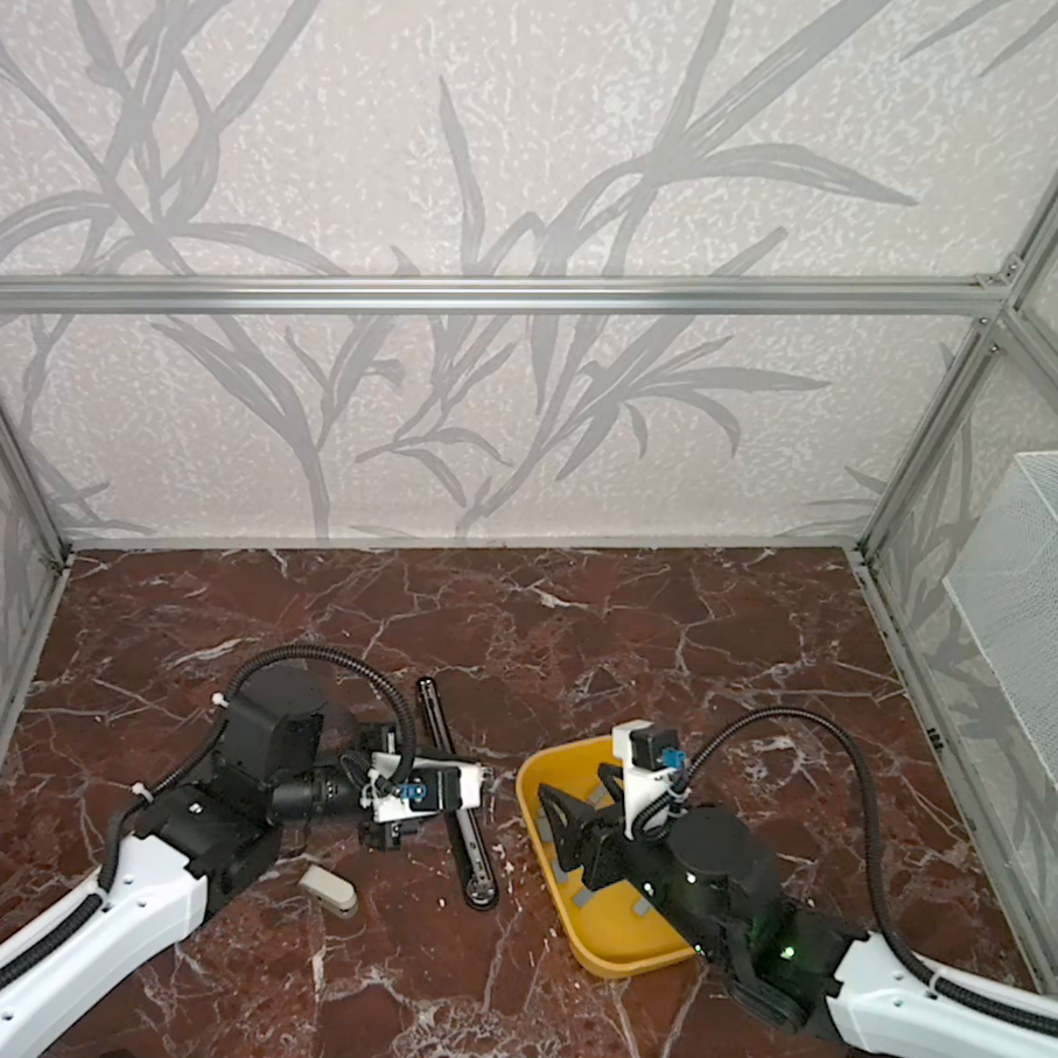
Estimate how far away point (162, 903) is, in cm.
52.8
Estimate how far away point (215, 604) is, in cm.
117.3
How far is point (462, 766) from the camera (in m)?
0.622
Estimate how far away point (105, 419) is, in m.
1.109
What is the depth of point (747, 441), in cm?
116.4
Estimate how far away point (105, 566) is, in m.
1.216
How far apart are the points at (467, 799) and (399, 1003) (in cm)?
33.7
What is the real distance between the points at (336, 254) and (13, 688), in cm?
69.3
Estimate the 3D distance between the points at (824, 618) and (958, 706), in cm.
19.3
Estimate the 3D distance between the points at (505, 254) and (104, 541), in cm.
71.0
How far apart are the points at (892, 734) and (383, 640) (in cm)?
64.5
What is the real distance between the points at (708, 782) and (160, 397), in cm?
82.0
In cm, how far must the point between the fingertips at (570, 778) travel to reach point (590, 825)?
9.3
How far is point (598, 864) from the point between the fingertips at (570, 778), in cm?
11.0
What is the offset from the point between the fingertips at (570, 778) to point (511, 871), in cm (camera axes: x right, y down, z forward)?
-4.4, 12.3, 11.9
